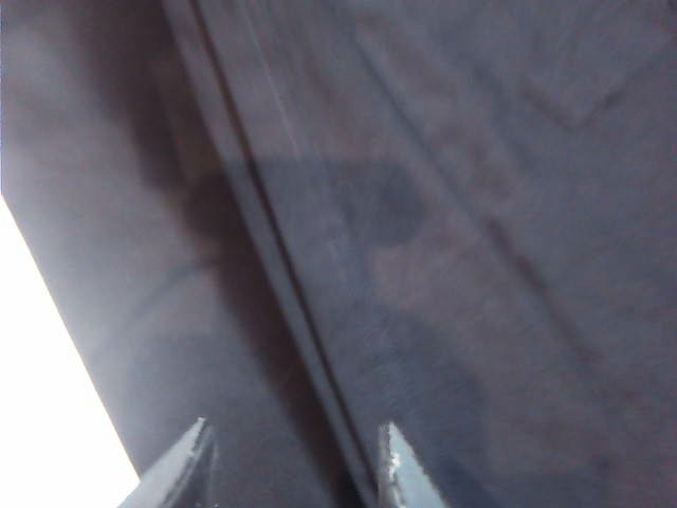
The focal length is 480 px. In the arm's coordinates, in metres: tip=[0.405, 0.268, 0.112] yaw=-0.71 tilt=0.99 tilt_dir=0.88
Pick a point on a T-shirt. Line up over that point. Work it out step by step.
T-shirt: pixel (476, 266)
Spot straight below the gripper: (324, 455)
Offset right in the image ≈ 0.056 m
Offset up in the image ≈ 0.068 m
Image right, in the arm's axes = (cos(yaw), sin(yaw)) = (cos(-0.71), sin(-0.71)) = (0.758, -0.652)
Image up, in the arm's axes = (-sin(yaw), cos(yaw)) = (0.652, 0.758)
Move = offset right × image right + offset up × image up = 0.056 × (0.758, -0.652) + 0.068 × (0.652, 0.758) = (0.087, 0.015) m
Target = tip + move = (0.405, 0.268) + (0.087, 0.015) = (0.492, 0.283) m
Length of the move = √(0.087² + 0.015²) = 0.088 m
Lined up already (within 0.02 m)? 0.088 ≥ 0.02, so no
